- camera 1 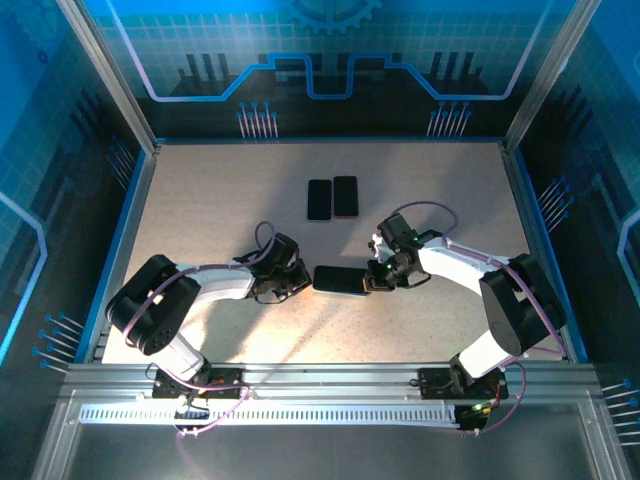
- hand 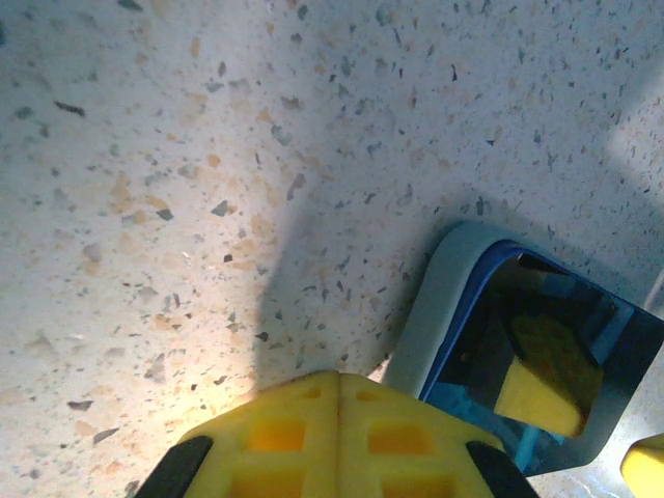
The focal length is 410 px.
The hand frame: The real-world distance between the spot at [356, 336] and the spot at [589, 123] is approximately 97 millimetres.
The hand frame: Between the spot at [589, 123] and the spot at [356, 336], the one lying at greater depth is the spot at [589, 123].
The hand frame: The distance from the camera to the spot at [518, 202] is 113 millimetres.
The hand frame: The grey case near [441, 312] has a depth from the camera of 88 millimetres.
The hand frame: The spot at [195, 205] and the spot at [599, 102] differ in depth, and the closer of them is the spot at [195, 205].
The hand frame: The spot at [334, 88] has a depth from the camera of 70 millimetres.
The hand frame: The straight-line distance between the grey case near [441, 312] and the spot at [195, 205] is 56 millimetres.
